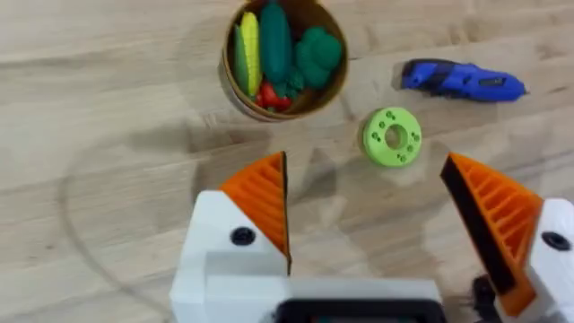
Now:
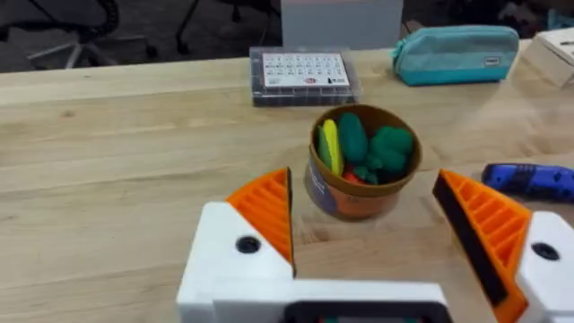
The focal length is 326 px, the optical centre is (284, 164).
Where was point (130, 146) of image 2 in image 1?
[60, 99]
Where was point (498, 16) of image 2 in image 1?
out of view
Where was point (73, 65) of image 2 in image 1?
out of view
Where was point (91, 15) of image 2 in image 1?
out of view
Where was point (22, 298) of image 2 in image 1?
out of view
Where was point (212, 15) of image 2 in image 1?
out of view
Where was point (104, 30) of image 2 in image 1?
out of view
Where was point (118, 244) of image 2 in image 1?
[39, 229]
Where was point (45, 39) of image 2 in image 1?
out of view
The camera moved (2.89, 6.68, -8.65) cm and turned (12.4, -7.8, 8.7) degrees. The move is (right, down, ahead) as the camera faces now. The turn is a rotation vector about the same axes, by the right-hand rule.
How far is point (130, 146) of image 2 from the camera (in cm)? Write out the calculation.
Match in image 1: (60, 99)
Lens distortion: small
With the camera's turn undone = (60, 99) rotated by (-12.4, 7.8, -8.7) degrees = (120, 201)
Disparity in y = 201 - 146 = 55 px
Pixels from centre = 201 - 164 = 37 px
Depth = (focal length * move down - pixels from centre * move ahead) / disparity = (326 * 6.68 - 37 * (-8.65)) / 55 = (2177.68 - (-320.05)) / 55 = 2497.73 / 55 = 45.4 cm
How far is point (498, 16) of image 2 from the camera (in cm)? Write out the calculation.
Match in image 1: out of view, so can't triangulate
Depth ~ 211.0 cm
